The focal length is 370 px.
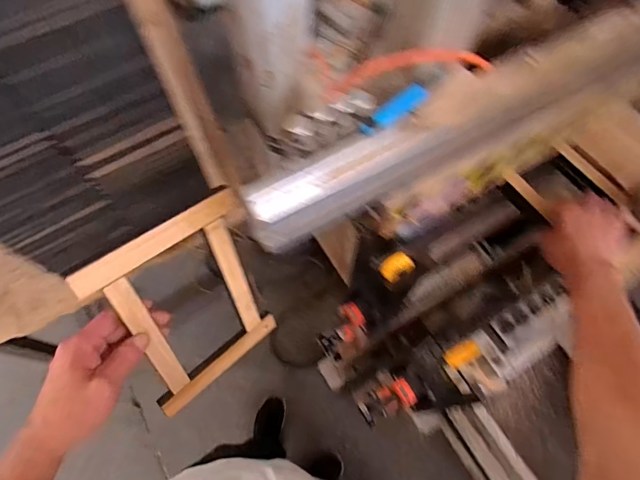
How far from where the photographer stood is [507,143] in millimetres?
526

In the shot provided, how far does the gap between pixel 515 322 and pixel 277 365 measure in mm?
1125

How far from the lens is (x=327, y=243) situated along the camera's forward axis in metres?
1.59

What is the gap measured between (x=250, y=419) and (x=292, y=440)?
0.20 m

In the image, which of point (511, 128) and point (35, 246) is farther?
point (35, 246)

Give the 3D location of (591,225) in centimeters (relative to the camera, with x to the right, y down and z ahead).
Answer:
(35.4, -1.9, 48.6)

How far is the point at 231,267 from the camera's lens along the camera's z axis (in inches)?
18.45

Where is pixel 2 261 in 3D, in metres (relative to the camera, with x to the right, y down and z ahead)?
(-0.806, 0.055, 0.943)

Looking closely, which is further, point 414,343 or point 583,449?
point 414,343

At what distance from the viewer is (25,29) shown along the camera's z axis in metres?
0.43

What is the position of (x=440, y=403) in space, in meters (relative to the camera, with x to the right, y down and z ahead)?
(0.265, 0.359, 0.815)

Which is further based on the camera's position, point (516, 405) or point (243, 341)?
point (516, 405)

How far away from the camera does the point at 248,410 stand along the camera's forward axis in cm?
153.8

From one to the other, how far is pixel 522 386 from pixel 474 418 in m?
0.47

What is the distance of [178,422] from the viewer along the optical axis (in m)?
1.44

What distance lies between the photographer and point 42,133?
1.762ft

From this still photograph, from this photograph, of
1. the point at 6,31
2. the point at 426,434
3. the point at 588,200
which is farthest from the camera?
the point at 426,434

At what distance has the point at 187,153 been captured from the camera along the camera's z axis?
708 mm

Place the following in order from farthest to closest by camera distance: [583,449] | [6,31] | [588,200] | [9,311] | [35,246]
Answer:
[9,311]
[35,246]
[588,200]
[6,31]
[583,449]

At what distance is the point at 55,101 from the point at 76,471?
4.640ft

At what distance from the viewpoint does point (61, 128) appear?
55.0 cm

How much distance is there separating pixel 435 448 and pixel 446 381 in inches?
30.12

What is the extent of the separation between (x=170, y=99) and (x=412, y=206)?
0.43m
